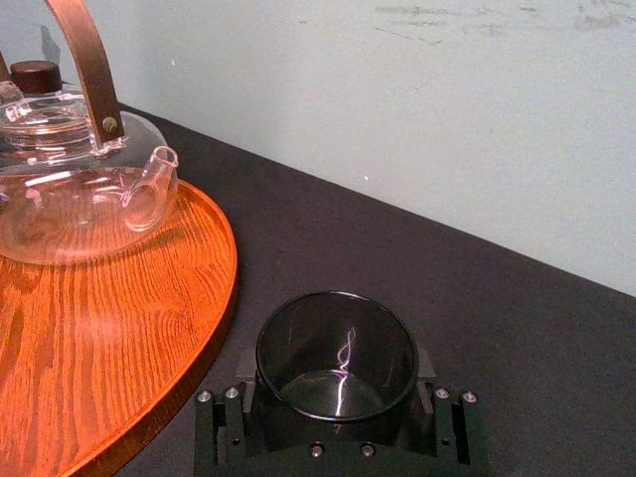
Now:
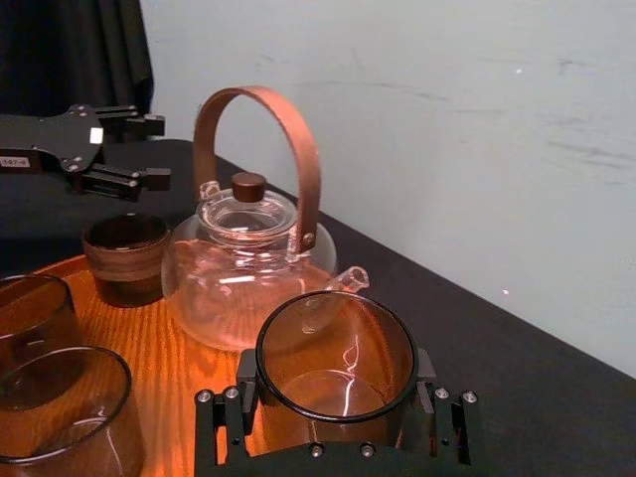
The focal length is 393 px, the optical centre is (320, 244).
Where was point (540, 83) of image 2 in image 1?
out of view
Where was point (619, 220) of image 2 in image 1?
[445, 80]
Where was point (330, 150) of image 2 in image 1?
[183, 57]
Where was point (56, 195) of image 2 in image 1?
out of view
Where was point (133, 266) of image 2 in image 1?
out of view
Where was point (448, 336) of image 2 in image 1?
[305, 223]
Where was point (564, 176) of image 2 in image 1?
[395, 43]
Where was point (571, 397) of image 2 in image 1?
[414, 257]
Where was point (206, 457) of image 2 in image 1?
on the gripper
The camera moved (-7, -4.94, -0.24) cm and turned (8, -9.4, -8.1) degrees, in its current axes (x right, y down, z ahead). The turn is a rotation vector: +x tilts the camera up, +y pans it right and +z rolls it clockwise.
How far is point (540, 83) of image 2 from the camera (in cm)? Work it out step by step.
Same point in image 1: out of view, so can't triangulate
Depth by eye ~ 31.9 cm
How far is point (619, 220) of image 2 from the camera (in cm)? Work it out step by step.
Same point in image 1: (445, 80)
Lens distortion: small
With the camera's turn undone = (445, 80) rotated by (-8, 9.4, 8.1) degrees = (532, 156)
Parallax in x = 532 - 619 = -87 px
Pixels from centre = 532 - 320 = 212 px
Depth = (focal length * move right - pixels from centre * move ahead) / parallax = (393 * (-7) - 212 * (-0.24)) / (-87) = (-2751 - (-50.88)) / (-87) = -2700.12 / (-87) = 31.0 cm
